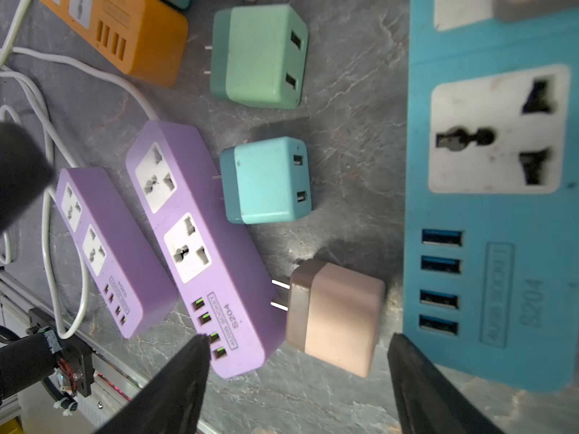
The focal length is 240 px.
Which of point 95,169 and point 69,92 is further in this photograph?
point 69,92

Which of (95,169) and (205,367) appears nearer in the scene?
(205,367)

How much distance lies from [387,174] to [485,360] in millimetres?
78

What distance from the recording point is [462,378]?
0.381ft

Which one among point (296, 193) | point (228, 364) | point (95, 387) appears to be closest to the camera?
point (296, 193)

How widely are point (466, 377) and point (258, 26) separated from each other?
0.186 m

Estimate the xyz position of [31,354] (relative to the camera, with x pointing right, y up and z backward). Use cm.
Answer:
(-35.2, -17.5, -35.2)

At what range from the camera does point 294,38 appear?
120 millimetres

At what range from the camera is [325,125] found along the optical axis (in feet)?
0.432

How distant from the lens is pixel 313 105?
0.438 ft

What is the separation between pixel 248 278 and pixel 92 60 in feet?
0.861

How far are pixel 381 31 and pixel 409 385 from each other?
0.447 feet

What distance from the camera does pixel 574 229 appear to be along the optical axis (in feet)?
0.222

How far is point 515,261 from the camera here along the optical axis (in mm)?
75

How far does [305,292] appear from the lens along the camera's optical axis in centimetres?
12.3

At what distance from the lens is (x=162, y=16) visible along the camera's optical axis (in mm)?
157

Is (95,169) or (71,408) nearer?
(95,169)

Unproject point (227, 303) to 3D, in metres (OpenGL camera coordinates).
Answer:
(-0.036, -0.047, -0.145)

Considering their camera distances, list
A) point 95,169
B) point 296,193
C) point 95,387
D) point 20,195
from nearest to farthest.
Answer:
point 20,195
point 296,193
point 95,169
point 95,387

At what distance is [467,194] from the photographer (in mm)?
79

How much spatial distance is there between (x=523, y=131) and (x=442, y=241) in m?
0.039

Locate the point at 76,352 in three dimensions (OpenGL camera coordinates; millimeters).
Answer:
(-291, -173, -350)

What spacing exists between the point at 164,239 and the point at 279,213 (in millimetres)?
91
